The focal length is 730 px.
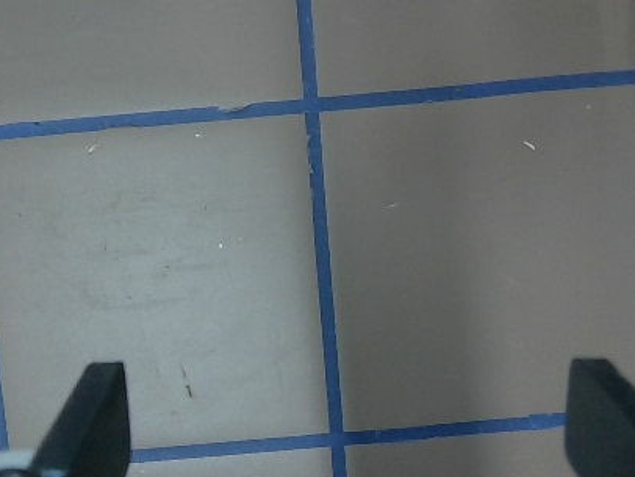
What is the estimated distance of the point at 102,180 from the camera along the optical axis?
50.3 centimetres

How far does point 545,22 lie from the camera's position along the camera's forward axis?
495 millimetres

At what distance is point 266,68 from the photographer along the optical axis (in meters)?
0.494

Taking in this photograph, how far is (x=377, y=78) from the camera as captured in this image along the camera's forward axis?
49.7 centimetres

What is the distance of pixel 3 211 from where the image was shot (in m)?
0.504

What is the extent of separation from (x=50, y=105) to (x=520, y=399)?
0.390m

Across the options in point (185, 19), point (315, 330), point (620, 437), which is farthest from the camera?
point (315, 330)

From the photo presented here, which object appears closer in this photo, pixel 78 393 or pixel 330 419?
pixel 78 393

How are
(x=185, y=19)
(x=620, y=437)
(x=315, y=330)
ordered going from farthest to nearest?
1. (x=315, y=330)
2. (x=185, y=19)
3. (x=620, y=437)

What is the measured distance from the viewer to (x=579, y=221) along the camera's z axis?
516 millimetres

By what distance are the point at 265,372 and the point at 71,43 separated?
267mm

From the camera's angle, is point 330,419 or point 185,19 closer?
point 185,19

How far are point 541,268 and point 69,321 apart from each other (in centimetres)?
33.5

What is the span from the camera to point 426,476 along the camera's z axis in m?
0.542

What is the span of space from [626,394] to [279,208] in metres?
0.391

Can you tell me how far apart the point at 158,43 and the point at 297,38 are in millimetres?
95

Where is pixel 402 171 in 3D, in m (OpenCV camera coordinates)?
(0.059, -0.047, 0.507)

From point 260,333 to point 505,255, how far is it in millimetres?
181

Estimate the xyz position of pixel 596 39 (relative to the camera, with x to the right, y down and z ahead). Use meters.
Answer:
(0.190, -0.136, 0.497)

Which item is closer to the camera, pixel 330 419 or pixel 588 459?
pixel 588 459

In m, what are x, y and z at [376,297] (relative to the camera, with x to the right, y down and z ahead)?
(0.041, 0.042, 0.521)

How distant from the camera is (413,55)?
1.625ft

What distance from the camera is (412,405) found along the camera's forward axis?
534 mm
